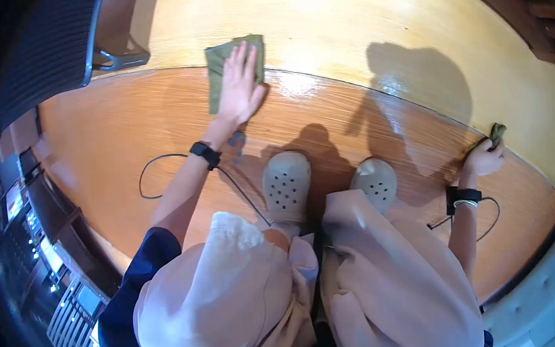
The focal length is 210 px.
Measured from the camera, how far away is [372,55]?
0.984 ft

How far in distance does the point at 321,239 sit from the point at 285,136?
0.791 ft

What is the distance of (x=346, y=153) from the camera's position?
0.41m

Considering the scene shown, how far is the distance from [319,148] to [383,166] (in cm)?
13.7

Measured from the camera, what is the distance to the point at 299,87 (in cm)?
36.5

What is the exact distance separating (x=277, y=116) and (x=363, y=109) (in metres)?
0.17

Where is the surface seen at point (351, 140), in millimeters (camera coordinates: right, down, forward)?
(148, -67, 389)

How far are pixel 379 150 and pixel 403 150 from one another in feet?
0.18

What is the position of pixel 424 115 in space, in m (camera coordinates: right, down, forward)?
(0.294, -0.122, 0.324)

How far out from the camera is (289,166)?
40.3 centimetres

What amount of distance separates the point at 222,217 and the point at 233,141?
1.047 feet

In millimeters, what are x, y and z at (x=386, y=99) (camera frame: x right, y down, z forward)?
(206, -144, 334)

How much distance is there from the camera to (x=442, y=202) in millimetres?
397

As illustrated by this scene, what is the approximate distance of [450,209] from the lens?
1.138ft

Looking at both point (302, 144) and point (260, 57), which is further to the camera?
point (302, 144)

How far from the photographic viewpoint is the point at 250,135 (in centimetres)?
43.9

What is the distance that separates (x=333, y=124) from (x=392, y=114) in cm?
12.2

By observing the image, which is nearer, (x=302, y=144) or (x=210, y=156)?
(x=210, y=156)

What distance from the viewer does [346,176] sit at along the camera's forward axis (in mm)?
432

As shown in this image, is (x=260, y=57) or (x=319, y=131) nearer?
(x=260, y=57)

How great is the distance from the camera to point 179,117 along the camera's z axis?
0.47 m
